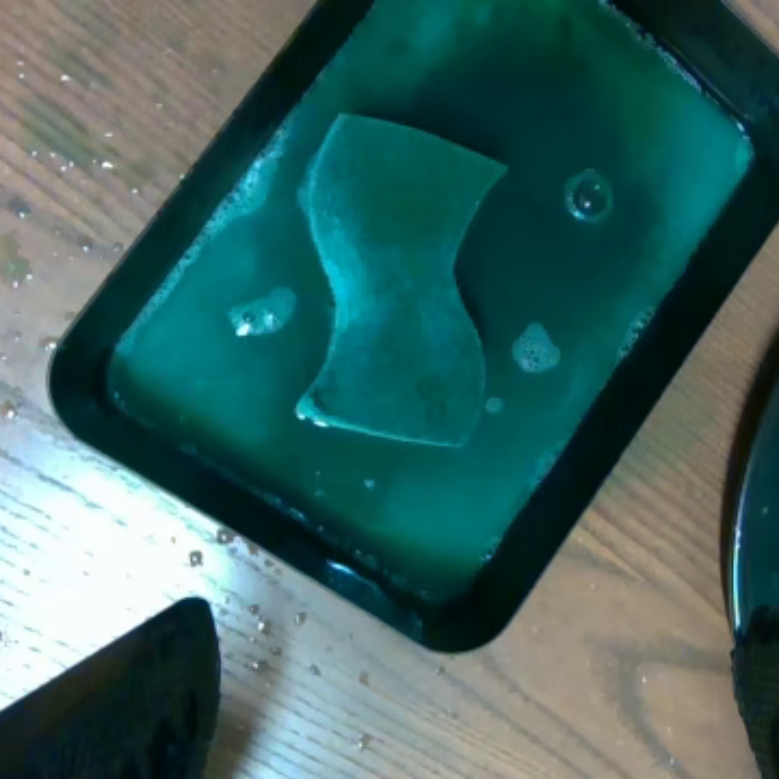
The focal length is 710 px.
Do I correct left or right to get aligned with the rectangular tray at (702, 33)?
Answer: right
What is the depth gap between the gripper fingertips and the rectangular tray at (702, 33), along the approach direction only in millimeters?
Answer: 257 millimeters
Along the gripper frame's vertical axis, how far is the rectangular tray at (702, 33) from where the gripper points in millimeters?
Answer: up: 78 millimeters
